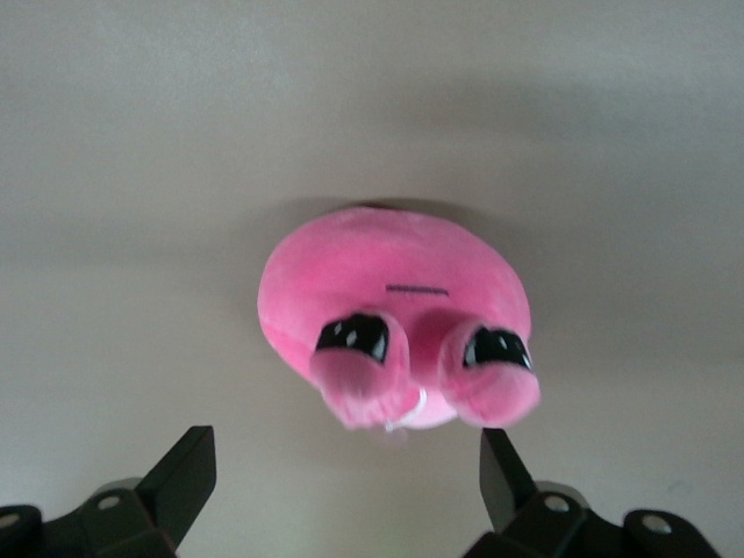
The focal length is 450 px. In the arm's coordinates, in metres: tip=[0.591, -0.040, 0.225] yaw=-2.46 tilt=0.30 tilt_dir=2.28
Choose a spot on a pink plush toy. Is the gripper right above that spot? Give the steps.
Pink plush toy: at (388, 307)
Where the gripper would land: (350, 400)
Gap right in the image ≈ 0.019 m
Gap up in the image ≈ 0.014 m
Image right, in the arm's axes = (cos(yaw), sin(yaw)) = (cos(-2.46), sin(-2.46)) = (-0.777, -0.630)
Image up, in the arm's axes = (-sin(yaw), cos(yaw)) = (0.630, -0.777)
Move = gap right · image right + gap up · image up = 0.019 · (-0.777, -0.630) + 0.014 · (0.630, -0.777) = (-0.006, -0.023) m
Goal = tip + move = (0.591, -0.040) + (-0.006, -0.023) = (0.585, -0.063) m
Distance to move = √((-0.006)² + (-0.023)²) = 0.024 m
Lined up (within 0.02 m)? 0.024 ≥ 0.02, so no
